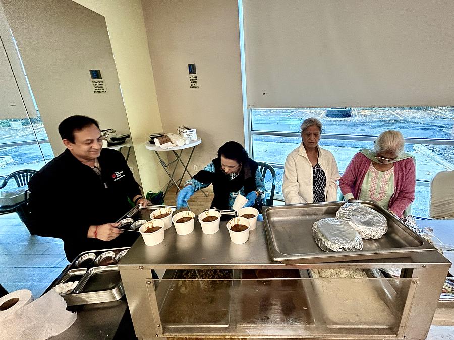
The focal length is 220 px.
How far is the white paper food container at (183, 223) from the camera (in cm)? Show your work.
Edges: (183, 210), (183, 235)
Real size ≈ 9.6 cm
Size in pixels = 235 − 210 = 25 px
Depth = focal length × real size ÷ size in pixels = 220 × 9.6 ÷ 25 = 84.5 cm
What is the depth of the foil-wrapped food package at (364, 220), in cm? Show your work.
Edges: (343, 204), (383, 235)
Real size ≈ 18.9 cm
Size in pixels = √((383 − 343)² + (235 − 204)²) = 51 px
Depth = focal length × real size ÷ size in pixels = 220 × 18.9 ÷ 51 = 81.5 cm
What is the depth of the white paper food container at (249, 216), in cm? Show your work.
Edges: (250, 206), (250, 230)
Real size ≈ 10.1 cm
Size in pixels = 230 − 206 = 24 px
Depth = focal length × real size ÷ size in pixels = 220 × 10.1 ÷ 24 = 92.6 cm
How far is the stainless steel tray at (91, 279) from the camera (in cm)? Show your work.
Edges: (59, 283), (122, 283)
Real size ≈ 25.7 cm
Size in pixels = 122 − 59 = 63 px
Depth = focal length × real size ÷ size in pixels = 220 × 25.7 ÷ 63 = 89.7 cm
